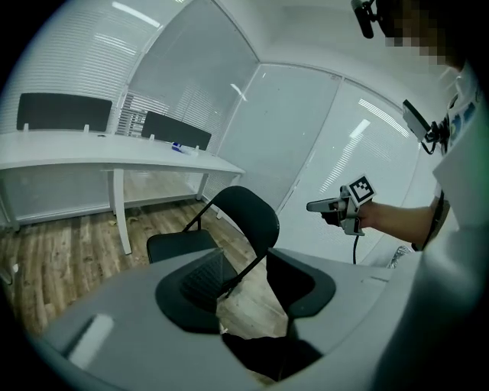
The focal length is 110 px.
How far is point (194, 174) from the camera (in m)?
1.556
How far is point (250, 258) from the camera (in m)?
1.168
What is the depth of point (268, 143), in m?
1.248
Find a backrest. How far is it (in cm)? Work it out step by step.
Pixel: (255, 218)
Endpoints: (239, 226), (265, 203)
Size in pixels = sqrt((265 - 239)^2 + (226 - 203)^2) = 35 px
Physical size ≈ 17.6 cm
Depth = focal length * physical size / size in pixels = 110 * 17.6 / 35 = 55.3 cm
